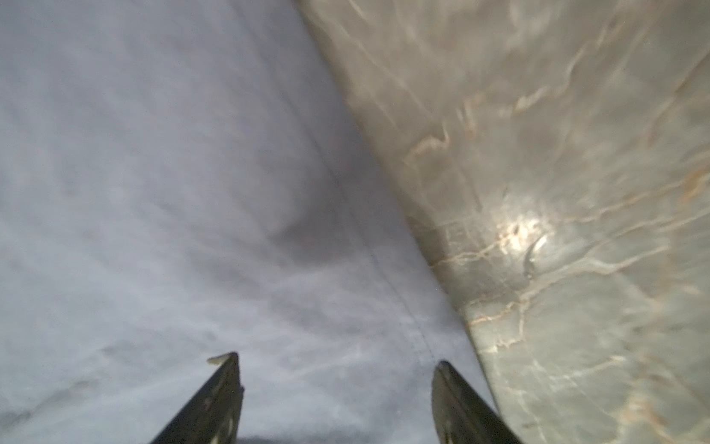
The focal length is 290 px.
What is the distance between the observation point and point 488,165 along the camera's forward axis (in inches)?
3.84

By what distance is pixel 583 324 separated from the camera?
0.11 m

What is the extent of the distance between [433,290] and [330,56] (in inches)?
3.53

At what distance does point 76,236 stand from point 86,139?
0.159ft

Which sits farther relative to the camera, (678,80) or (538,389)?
(538,389)

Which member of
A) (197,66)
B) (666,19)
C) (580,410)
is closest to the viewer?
(666,19)

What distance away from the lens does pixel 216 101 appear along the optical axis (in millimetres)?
104

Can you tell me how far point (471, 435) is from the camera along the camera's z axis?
0.07 m

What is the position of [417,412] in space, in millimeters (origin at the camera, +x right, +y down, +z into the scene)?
(28, 83, 140)

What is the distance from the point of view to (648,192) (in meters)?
0.09

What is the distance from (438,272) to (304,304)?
6.0 cm

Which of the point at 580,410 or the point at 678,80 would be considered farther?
the point at 580,410

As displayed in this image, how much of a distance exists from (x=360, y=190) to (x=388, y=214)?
1.4 centimetres

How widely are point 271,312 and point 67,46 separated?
5.22 inches

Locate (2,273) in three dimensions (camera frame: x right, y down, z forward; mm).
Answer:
(-205, 28, 157)

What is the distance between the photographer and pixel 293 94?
0.10m

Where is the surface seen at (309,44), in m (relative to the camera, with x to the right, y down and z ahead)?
(-0.015, -0.056, 0.093)

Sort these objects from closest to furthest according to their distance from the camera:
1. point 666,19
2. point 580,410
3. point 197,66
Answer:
point 666,19, point 197,66, point 580,410

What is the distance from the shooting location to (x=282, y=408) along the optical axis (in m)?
0.15

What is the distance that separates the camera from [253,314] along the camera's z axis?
5.37 inches

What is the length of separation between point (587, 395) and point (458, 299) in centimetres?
6.1

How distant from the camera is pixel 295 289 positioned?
128 millimetres

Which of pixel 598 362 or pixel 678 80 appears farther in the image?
pixel 598 362
